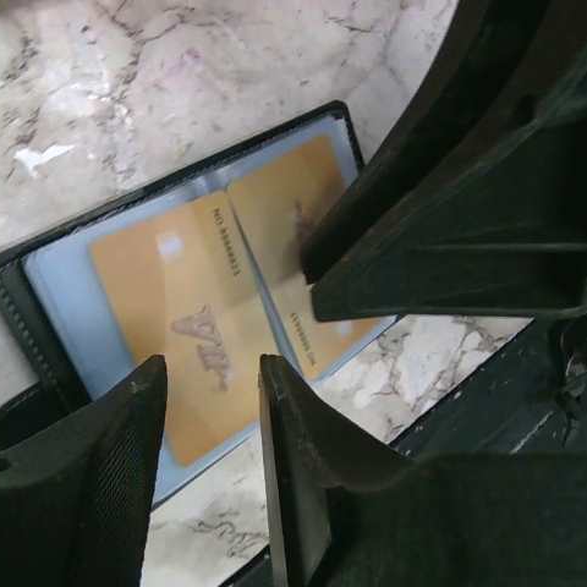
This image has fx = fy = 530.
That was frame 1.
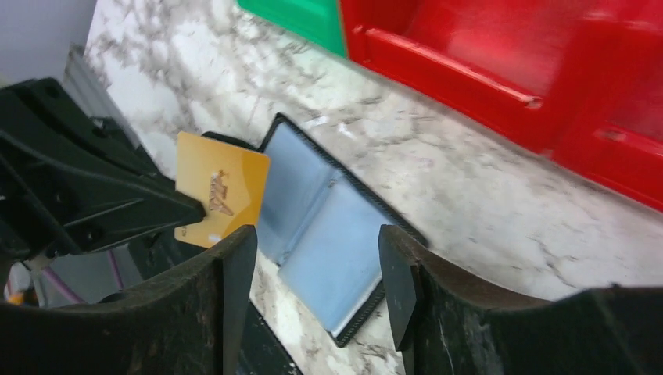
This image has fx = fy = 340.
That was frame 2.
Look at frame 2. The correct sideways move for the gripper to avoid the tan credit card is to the right.
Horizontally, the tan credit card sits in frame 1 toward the left.
